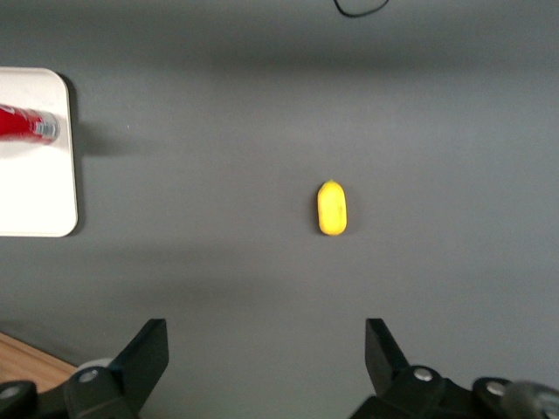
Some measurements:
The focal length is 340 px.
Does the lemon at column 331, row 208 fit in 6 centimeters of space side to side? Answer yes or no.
Yes
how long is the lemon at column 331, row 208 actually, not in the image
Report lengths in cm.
8.7 centimeters
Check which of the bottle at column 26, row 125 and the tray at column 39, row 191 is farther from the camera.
The tray
